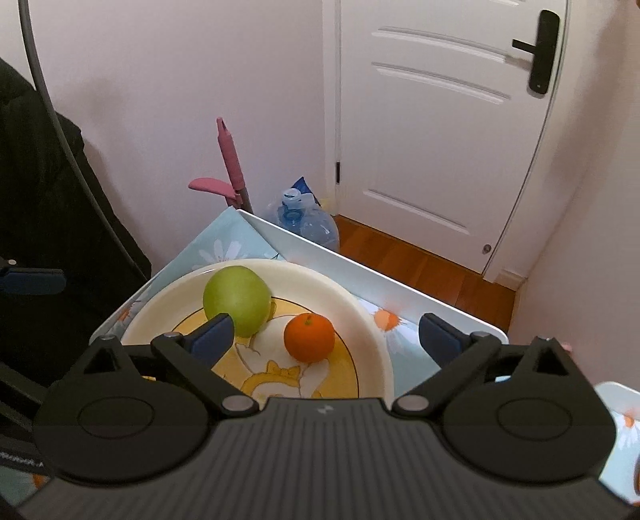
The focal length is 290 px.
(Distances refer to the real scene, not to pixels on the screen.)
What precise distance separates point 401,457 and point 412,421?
0.040 ft

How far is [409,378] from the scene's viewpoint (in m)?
0.20

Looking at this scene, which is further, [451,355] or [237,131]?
[237,131]

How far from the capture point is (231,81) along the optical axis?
0.72 metres

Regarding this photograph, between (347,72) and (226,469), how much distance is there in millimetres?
1185

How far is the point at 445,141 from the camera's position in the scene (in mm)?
960

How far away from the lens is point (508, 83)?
0.69m

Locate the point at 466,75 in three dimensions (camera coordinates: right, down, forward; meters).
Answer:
(0.458, -0.547, 0.763)

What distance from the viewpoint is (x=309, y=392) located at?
0.19 metres

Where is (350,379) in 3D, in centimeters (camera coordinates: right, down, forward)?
(1.9, 9.6, 19.8)

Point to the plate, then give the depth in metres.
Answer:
(372, 332), 0.196 metres

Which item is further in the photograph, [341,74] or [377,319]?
[341,74]

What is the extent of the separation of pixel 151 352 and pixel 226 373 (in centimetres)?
14.0

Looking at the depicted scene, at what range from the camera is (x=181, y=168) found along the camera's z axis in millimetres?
711

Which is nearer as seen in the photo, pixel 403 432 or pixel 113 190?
pixel 403 432

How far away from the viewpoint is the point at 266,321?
0.23 metres

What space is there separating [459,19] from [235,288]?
98.1 centimetres

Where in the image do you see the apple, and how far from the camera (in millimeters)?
(237, 300), 197 millimeters

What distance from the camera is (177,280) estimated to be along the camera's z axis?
227 millimetres
